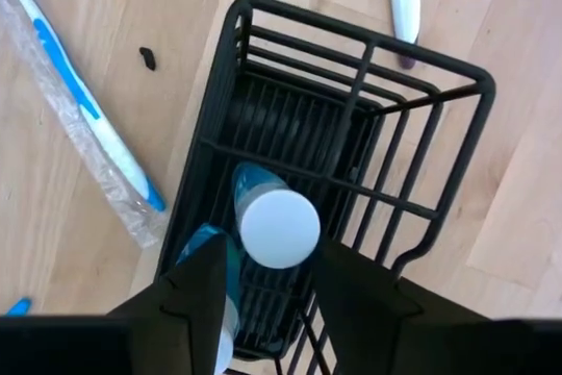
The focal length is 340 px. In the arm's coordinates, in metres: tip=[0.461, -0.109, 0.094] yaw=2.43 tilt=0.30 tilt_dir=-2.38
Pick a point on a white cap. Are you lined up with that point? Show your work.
White cap: pixel (280, 226)
Spot straight below the gripper: (268, 246)
Error right in the picture ≈ 0.001 m
Error up in the picture ≈ 0.009 m
Picture right, in the arm's axes = (cos(yaw), sin(yaw)) = (cos(2.43), sin(2.43)) = (-0.757, 0.653)
Picture up, in the arm's axes = (-sin(yaw), cos(yaw)) = (-0.653, -0.757)
Move = error right × picture right + error up × picture up = 0.001 × (-0.757, 0.653) + 0.009 × (-0.653, -0.757) = (-0.007, -0.006) m
Target = tip + move = (0.461, -0.109) + (-0.007, -0.006) = (0.454, -0.115) m
Length of the move = √((-0.007)² + (-0.006)²) = 0.009 m
Lined up (within 0.02 m)? 0.009 < 0.02, so yes
